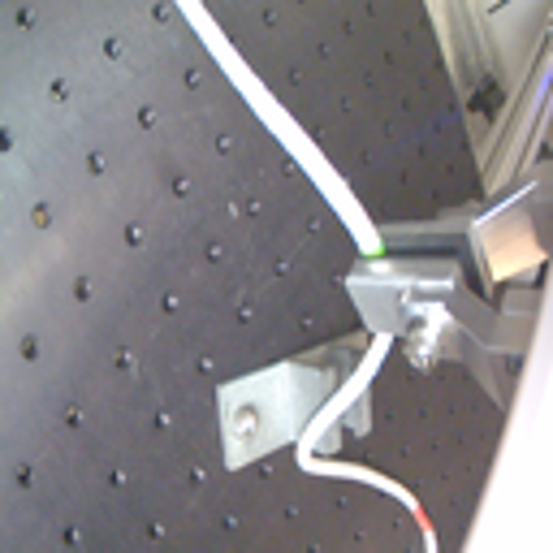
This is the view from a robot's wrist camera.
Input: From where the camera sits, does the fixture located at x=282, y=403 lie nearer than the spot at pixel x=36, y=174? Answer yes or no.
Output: No
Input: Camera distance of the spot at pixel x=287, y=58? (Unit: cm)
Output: That's 21.1 centimetres.
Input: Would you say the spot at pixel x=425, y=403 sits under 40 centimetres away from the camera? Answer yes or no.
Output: Yes
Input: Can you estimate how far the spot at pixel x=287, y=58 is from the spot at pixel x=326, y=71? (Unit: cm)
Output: My estimate is 2.5 centimetres.
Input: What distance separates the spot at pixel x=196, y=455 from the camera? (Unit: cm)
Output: 18.1 centimetres.
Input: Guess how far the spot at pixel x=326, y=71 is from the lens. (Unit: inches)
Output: Roughly 8.9 inches.
